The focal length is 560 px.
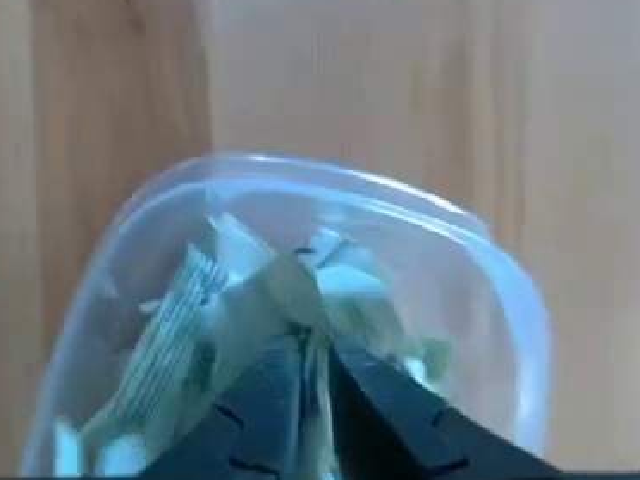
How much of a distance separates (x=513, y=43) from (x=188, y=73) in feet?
0.287

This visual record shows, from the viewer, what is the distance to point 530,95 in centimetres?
16.0

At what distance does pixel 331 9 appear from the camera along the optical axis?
0.480 ft

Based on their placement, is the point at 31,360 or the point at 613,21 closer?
the point at 31,360

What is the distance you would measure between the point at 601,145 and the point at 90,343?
149 millimetres

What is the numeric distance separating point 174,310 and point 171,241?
2.1cm

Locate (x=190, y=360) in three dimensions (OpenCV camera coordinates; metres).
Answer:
(-0.029, 0.026, 0.119)

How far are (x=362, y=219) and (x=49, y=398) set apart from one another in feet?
0.301

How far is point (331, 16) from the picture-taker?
0.146m

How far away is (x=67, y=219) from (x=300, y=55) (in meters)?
0.072

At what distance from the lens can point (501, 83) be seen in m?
0.158

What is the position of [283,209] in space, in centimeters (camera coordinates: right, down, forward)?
(-1.0, -0.8, 14.2)

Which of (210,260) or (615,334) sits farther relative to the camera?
(615,334)

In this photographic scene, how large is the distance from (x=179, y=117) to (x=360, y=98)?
47mm

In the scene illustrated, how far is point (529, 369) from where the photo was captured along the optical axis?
0.540 ft

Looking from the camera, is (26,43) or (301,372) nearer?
(301,372)

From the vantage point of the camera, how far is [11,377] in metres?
0.133

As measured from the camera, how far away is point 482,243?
0.159 meters

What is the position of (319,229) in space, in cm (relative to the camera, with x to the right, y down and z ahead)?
(-0.1, -0.3, 14.4)

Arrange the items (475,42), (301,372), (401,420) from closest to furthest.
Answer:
(401,420) → (301,372) → (475,42)

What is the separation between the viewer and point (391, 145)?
152 millimetres

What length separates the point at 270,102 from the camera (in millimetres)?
144

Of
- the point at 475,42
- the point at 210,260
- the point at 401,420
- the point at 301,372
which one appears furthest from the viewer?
the point at 475,42
